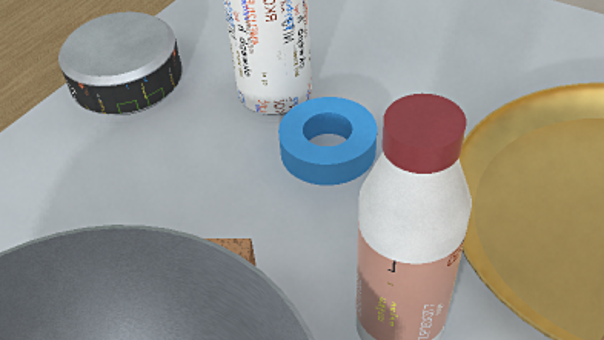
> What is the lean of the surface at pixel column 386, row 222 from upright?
Approximately 20°.
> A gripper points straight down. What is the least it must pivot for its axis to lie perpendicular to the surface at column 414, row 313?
Approximately 90°.
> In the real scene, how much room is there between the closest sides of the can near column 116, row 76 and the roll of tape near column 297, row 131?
Approximately 3.8 in.
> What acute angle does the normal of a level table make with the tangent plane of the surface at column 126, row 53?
Approximately 90°.
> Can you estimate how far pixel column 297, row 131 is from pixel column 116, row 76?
Approximately 5.2 in.
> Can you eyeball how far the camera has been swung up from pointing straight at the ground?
Approximately 44°.
